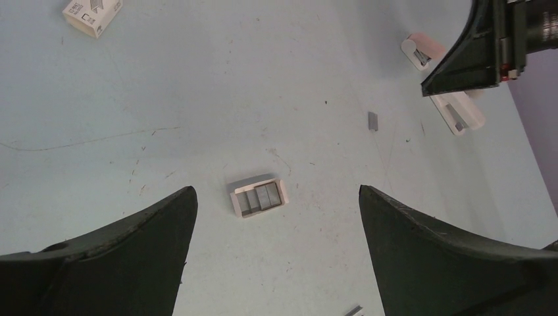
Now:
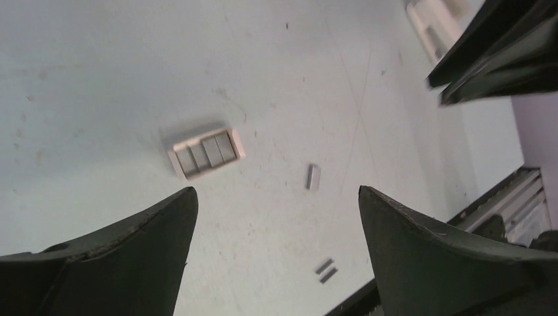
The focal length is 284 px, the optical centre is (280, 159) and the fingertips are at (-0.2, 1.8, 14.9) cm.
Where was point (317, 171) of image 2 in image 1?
[348, 222]
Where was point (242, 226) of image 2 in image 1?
[282, 263]
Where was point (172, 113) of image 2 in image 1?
[234, 165]
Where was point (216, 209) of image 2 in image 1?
[261, 245]
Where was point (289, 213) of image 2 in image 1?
[322, 257]
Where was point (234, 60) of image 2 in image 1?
[284, 127]
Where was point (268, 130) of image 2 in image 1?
[307, 183]
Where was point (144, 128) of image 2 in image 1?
[214, 175]
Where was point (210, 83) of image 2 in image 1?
[264, 144]
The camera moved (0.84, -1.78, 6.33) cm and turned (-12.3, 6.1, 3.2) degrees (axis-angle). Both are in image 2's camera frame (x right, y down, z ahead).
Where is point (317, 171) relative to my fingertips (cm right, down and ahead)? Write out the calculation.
Match in image 1: (348, 222)
Lens distortion: small, but the point shifts too little to triangulate reliably
Depth by eye ~ 32.3 cm
Right of the camera = (x - centre x) * depth / focal length = (317 - 280) * 32.3 / 284 = 4.2 cm
Down from the camera = (y - centre y) * depth / focal length = (171 - 159) * 32.3 / 284 = 1.4 cm
From the fingertips = (right, down, depth) - fingertips = (4.2, 1.4, 32.3) - (-0.2, 1.8, 14.9) = (4.4, -0.4, 17.4) cm
If I closed now, would that point be between the fingertips? no
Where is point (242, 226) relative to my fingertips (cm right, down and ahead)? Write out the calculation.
Match in image 1: (282, 263)
Lens distortion: small
Without the rotation = (282, 263) rotated by (12.3, -6.1, -3.2) degrees = (256, 199)
Parallax in y = 199 - 226 = -27 px
Pixels from centre = 199 - 159 = 40 px
Depth = (focal length * move down - pixels from centre * move ahead) / parallax = (284 * (-1.78) - 40 * 6.33) / (-27) = (-505.52 - 253.2) / (-27) = -758.72 / (-27) = 28.1 cm
Right of the camera = (x - centre x) * depth / focal length = (242 - 280) * 28.1 / 284 = -3.8 cm
Down from the camera = (y - centre y) * depth / focal length = (226 - 159) * 28.1 / 284 = 6.6 cm
From the fingertips = (right, down, depth) - fingertips = (-3.8, 6.6, 28.1) - (-0.2, 1.8, 14.9) = (-3.6, 4.8, 13.2) cm
If I closed now, would that point be between the fingertips? no
